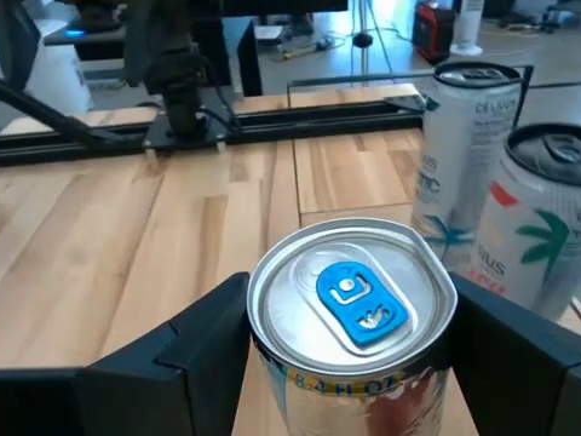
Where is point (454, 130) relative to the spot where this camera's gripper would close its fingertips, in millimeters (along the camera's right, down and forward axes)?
(89, -76, 139)

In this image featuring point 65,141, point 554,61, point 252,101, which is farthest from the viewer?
point 554,61

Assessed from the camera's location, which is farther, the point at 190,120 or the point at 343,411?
the point at 190,120

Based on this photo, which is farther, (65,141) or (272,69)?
(272,69)

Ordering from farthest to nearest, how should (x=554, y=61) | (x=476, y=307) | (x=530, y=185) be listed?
(x=554, y=61)
(x=530, y=185)
(x=476, y=307)

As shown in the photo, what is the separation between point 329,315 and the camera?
9.2 cm

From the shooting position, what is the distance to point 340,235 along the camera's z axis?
0.367 feet

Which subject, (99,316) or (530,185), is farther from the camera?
(99,316)

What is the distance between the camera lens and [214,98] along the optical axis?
2.184ft

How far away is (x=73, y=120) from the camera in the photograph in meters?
0.600

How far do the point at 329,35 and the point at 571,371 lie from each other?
164.95 inches

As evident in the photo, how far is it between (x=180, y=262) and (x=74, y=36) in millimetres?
823

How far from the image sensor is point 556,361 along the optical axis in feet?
0.190

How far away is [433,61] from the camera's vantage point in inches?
128.45

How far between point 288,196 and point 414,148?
0.691 ft

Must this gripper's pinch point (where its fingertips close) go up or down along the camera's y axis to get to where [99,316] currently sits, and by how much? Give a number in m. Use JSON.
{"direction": "down", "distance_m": 0.074}

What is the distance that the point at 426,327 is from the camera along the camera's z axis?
3.37 inches

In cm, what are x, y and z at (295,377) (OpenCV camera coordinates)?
(0.1, 3.5, 8.5)

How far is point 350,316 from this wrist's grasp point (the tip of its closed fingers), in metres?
0.019

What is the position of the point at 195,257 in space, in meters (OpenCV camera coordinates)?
(-0.102, 0.043, 0.432)

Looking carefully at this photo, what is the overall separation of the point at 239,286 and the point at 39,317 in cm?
37.7

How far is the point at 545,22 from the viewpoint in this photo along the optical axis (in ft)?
12.187

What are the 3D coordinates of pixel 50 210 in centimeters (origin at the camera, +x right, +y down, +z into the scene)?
(-31.1, -1.0, 52.6)

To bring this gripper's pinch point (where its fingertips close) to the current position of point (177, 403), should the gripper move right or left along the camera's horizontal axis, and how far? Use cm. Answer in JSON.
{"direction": "left", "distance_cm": 3.4}

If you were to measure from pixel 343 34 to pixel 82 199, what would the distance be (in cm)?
385.7

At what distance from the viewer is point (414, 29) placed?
3.456 meters

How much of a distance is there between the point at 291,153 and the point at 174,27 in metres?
0.222
